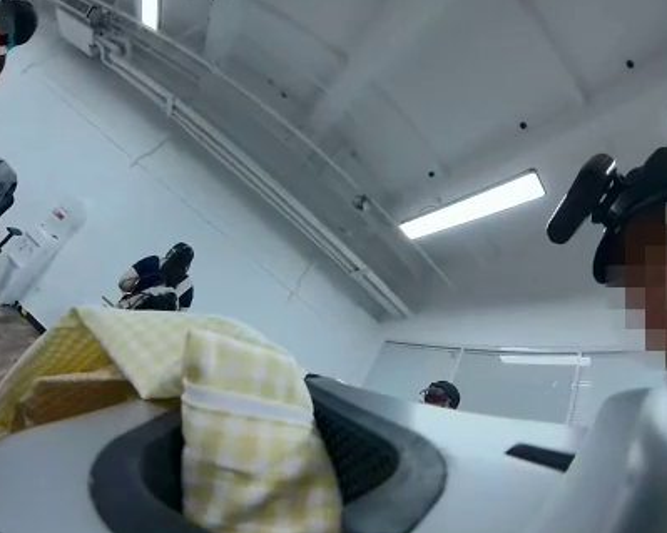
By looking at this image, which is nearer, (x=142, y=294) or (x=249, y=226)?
(x=142, y=294)

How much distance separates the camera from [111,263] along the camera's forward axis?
1.857 meters

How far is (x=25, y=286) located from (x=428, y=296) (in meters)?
4.558

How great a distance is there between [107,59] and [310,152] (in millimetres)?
2834

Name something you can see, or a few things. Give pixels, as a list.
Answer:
- garment [243, 435]

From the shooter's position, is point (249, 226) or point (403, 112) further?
point (249, 226)

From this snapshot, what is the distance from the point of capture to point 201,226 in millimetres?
2464

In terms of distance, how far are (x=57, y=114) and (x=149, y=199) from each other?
1744 mm

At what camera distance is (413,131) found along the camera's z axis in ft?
8.127

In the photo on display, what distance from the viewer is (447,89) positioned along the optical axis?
2019 mm

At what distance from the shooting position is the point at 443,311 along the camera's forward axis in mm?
2982

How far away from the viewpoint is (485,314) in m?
2.556

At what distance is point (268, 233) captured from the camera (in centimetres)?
292.5

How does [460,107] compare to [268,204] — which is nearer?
[460,107]

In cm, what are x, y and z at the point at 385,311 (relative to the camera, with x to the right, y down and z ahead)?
(73.9, 63.2, 365.2)

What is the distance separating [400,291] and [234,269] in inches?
86.50

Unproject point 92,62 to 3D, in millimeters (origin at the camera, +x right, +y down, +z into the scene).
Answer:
(-3002, -2855, 1784)

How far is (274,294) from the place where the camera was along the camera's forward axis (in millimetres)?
2847
